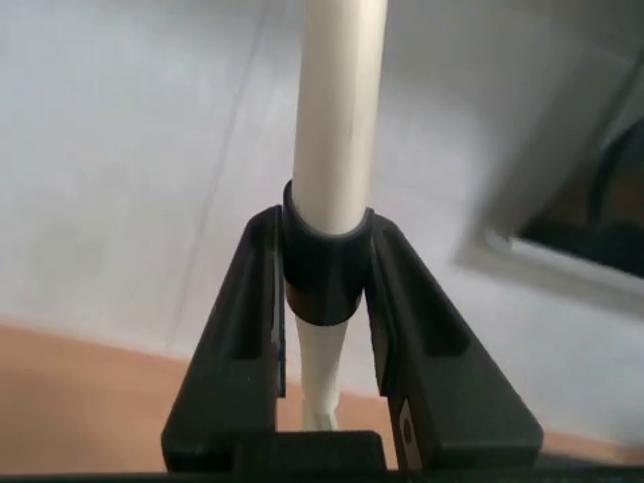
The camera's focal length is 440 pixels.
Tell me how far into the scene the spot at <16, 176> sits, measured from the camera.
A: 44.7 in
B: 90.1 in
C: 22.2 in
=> C: 22.2 in
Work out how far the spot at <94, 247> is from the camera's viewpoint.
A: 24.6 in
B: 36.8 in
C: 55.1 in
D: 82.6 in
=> A: 24.6 in
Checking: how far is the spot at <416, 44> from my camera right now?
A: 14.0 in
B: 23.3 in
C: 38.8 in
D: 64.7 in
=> B: 23.3 in
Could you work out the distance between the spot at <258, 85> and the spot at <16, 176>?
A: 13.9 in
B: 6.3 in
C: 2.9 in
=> A: 13.9 in
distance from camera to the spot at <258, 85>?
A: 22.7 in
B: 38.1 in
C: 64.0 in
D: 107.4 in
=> A: 22.7 in
